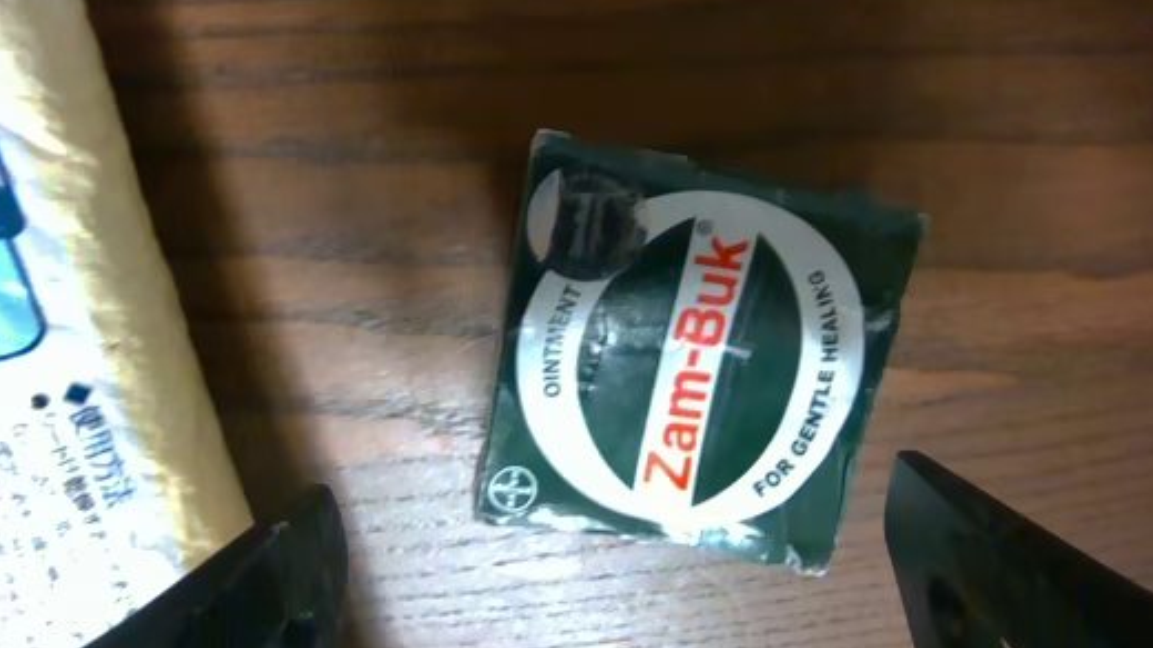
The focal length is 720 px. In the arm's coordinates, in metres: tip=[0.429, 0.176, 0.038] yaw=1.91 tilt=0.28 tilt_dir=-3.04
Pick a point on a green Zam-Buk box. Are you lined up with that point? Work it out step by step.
Green Zam-Buk box: at (710, 285)
Going straight down, the gripper lands at: (583, 466)
Error right in the image ~ 0.020 m
Error up in the image ~ 0.030 m
Image right, in the arm's axes = (cos(yaw), sin(yaw)) = (cos(1.91), sin(1.91)) = (-0.333, 0.943)
Image up, in the arm's axes = (-sin(yaw), cos(yaw)) = (-0.943, -0.333)
Move = error right * image right + error up * image up = 0.020 * (-0.333, 0.943) + 0.030 * (-0.943, -0.333) = (-0.035, 0.009) m
Target = tip + move = (0.429, 0.176) + (-0.035, 0.009) = (0.394, 0.185) m
Length of the move = sqrt((-0.035)**2 + 0.009**2) = 0.036 m
Lined up (within 0.02 m)? 0.036 >= 0.02, so no
